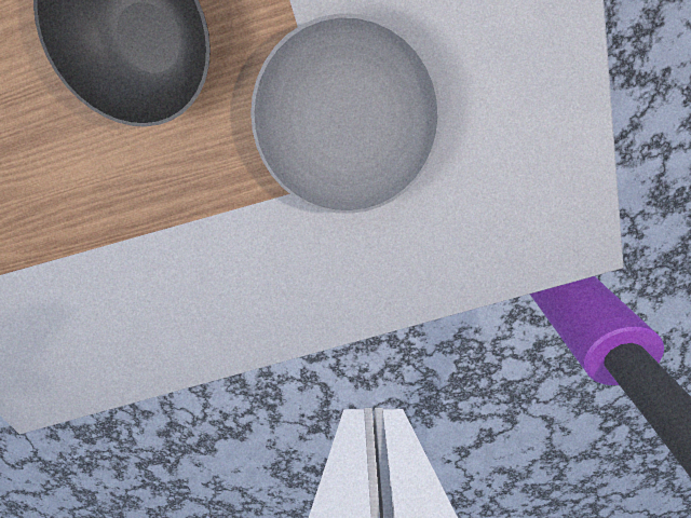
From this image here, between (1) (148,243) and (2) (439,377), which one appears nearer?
(1) (148,243)

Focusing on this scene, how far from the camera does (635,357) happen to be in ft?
1.46

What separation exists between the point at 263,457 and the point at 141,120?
151.6 cm

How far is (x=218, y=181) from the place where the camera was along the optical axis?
1.364ft

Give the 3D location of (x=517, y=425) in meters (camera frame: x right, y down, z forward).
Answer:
(0.623, 0.604, 1.440)

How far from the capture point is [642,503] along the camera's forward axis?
1612 mm

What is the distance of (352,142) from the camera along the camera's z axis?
38.9 cm

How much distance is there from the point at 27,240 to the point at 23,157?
99 millimetres

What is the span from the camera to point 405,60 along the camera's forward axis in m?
0.34

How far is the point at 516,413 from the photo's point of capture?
1.41 metres

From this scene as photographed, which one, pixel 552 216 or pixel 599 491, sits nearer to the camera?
pixel 552 216

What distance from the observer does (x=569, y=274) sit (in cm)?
45.1

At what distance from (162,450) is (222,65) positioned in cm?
163.6

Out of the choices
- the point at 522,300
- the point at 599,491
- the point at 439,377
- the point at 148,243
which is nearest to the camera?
the point at 148,243

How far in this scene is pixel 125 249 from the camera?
0.46 meters

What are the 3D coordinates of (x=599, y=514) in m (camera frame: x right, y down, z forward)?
(1.056, 1.061, 1.652)

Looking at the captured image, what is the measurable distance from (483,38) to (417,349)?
1.07 m
